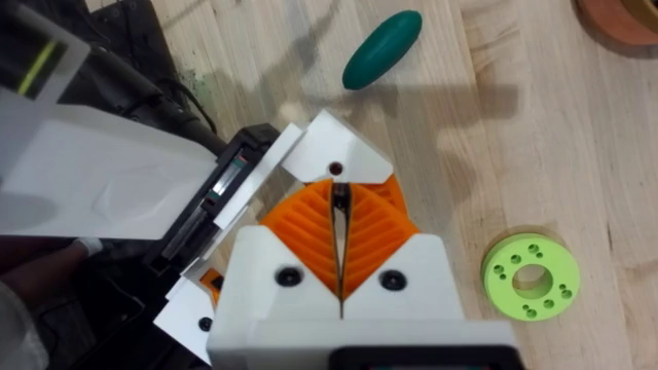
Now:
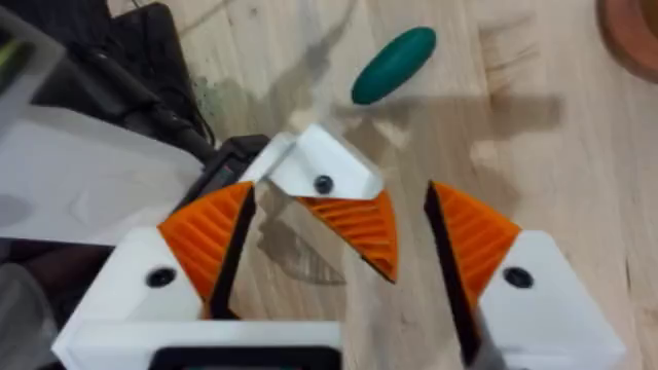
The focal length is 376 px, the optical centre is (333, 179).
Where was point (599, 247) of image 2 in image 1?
[583, 213]
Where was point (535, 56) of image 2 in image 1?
[516, 34]
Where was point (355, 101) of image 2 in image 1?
[346, 86]
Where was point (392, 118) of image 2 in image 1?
[381, 103]
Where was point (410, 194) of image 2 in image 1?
[404, 175]
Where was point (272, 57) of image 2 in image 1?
[260, 46]
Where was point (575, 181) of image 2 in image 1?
[558, 152]
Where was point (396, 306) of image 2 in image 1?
hidden
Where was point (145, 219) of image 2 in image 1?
[161, 207]
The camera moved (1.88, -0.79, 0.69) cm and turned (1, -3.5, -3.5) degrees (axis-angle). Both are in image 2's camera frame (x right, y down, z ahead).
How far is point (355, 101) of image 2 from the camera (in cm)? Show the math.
Same point in image 1: (346, 86)
Lens distortion: small
With the camera's turn undone = (346, 86) rotated by (-1, 3.5, 3.5) degrees = (374, 94)
Parallax in x = 374 − 355 = 19 px
Pixels from centre = 374 − 333 = 41 px
Depth = (focal length × move right − pixels from centre × move ahead) / parallax = (376 × 1.88 − 41 × 0.69) / 19 = (706.88 − 28.29) / 19 = 678.59 / 19 = 35.7 cm
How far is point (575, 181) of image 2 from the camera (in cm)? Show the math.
Same point in image 1: (558, 152)
Lens distortion: small
With the camera's turn undone = (558, 152) rotated by (-1, 3.5, 3.5) degrees = (591, 173)
Parallax in x = 591 − 575 = 16 px
Pixels from centre = 591 − 333 = 258 px
Depth = (focal length × move right − pixels from centre × move ahead) / parallax = (376 × 1.88 − 258 × 0.69) / 16 = (706.88 − 178.02) / 16 = 528.86 / 16 = 33.1 cm
